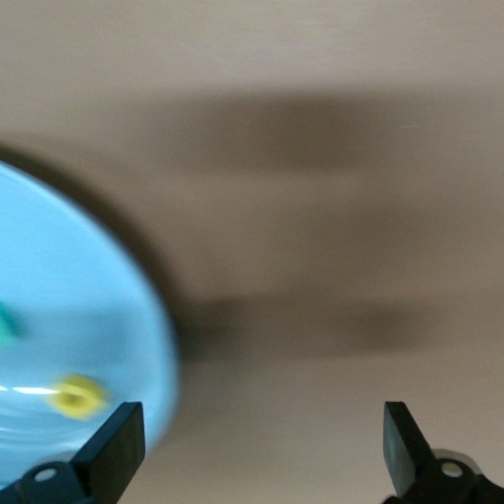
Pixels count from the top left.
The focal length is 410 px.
To point my fingers straight at the blue plate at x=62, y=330, up or down in my image?

Up.

how far till the fingertips are even with the blue plate
I need it in cm.

4.4 centimetres.

Where does the blue plate sit, left or right, with respect to the gripper?

Left.

